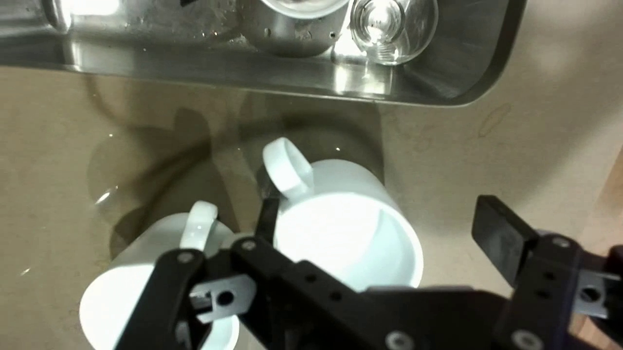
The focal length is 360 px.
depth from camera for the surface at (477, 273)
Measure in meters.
~0.281 m
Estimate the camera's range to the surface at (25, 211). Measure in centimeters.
~25.7 cm
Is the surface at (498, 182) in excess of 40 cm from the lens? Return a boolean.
false
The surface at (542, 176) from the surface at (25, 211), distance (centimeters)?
~36.8 cm
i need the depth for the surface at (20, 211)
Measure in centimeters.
~25.7 cm
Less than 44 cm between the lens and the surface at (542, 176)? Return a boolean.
true
